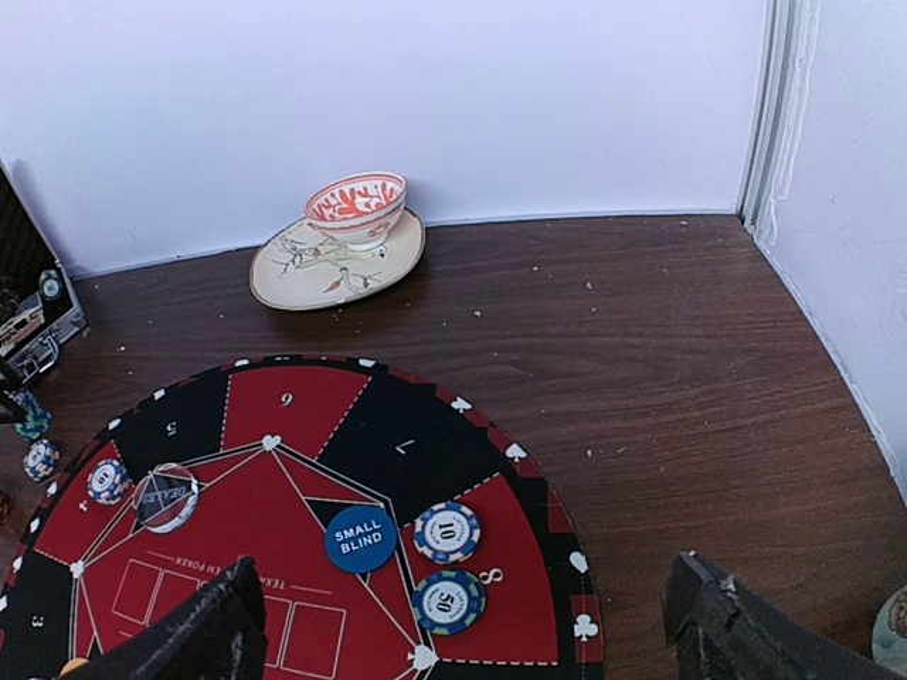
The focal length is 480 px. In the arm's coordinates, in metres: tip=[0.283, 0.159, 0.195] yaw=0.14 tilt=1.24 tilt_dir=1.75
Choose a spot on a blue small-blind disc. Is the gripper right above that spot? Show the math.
Blue small-blind disc: pixel (360, 539)
Spot straight below the gripper: (507, 679)
Error right in the picture ≈ -0.090 m
Error up in the picture ≈ 0.090 m
Picture right, in the arm's axes = (cos(yaw), sin(yaw)) = (cos(0.14), sin(0.14)) = (0.990, 0.140)
Picture up, in the arm's axes = (-sin(yaw), cos(yaw)) = (-0.140, 0.990)
Move = error right * picture right + error up * picture up = -0.090 * (0.990, 0.140) + 0.090 * (-0.140, 0.990) = (-0.102, 0.076) m
Goal = tip + move = (0.283, 0.159) + (-0.102, 0.076) = (0.181, 0.235) m
Length of the move = sqrt((-0.102)^2 + 0.076^2) = 0.127 m
Lined up (within 0.02 m)? 0.127 >= 0.02, so no
